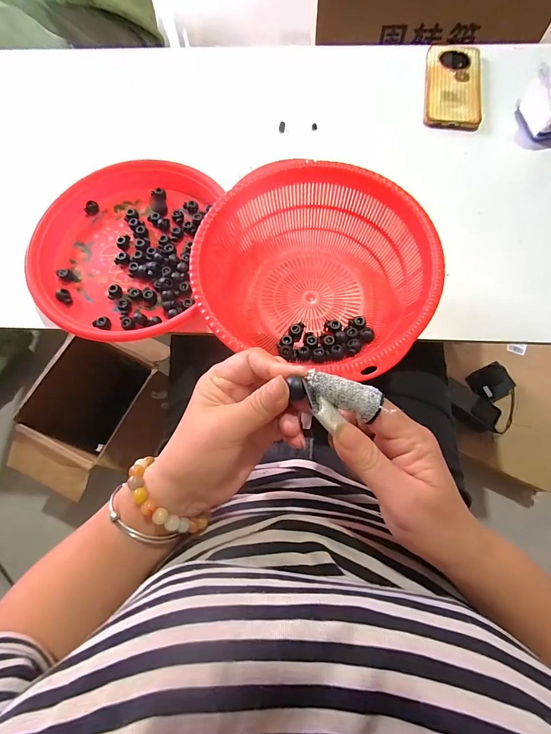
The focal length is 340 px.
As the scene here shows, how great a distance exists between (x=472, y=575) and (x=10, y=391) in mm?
1055

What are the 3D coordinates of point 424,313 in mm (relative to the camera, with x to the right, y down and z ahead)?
(134, -48, 309)

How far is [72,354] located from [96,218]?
329mm

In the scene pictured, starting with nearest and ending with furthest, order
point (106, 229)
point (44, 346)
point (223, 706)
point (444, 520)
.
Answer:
point (223, 706)
point (444, 520)
point (106, 229)
point (44, 346)

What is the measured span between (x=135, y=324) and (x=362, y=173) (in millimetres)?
298

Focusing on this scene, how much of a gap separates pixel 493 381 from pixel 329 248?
23.33 inches

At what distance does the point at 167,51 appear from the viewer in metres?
0.636

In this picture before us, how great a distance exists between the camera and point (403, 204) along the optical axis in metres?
0.340

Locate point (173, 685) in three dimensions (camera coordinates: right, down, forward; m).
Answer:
(-0.041, 0.127, 0.136)

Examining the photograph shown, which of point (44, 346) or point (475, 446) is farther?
point (44, 346)

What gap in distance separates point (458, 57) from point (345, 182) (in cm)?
37.5

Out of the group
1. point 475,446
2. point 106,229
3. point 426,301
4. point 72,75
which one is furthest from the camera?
point 475,446

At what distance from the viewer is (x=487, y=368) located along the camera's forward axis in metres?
0.797

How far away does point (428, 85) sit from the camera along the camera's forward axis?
50.4cm

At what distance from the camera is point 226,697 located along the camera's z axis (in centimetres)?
13.7

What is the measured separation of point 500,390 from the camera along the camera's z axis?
30.80 inches

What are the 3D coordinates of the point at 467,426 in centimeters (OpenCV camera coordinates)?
(43.1, 13.5, 76.8)

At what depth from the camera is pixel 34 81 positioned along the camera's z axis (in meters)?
0.602

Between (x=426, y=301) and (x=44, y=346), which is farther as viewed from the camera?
(x=44, y=346)

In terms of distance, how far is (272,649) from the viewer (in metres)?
0.149

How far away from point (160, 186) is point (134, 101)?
36.7cm

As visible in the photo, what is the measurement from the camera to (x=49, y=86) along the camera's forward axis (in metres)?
0.616

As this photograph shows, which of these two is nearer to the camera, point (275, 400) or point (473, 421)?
point (275, 400)
